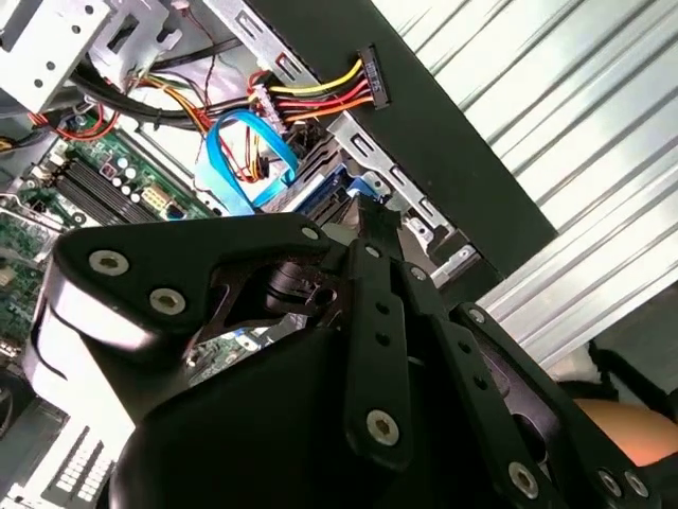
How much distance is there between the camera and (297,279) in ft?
0.372

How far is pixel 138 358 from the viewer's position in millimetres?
69

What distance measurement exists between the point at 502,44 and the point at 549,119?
0.257ft

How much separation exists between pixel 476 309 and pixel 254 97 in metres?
0.131

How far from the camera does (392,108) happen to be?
0.183 metres

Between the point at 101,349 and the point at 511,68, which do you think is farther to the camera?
the point at 511,68

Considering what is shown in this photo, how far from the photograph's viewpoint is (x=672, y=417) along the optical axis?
0.602 meters

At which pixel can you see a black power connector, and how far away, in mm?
[371, 75], 163 mm

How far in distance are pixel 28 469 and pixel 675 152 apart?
0.633 meters

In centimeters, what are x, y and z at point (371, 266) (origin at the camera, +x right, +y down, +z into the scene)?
(0.9, 0.4, 11.6)

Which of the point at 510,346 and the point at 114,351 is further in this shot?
the point at 510,346

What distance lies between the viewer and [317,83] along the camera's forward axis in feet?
0.595

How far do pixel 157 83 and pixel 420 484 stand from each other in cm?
30.0

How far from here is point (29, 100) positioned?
18.6cm

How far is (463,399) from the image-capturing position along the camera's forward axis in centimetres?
7.9

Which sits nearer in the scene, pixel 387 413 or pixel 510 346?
pixel 387 413

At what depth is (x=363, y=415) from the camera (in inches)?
2.55

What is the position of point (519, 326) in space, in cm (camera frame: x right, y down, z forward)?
(19.7, 7.9, 45.2)
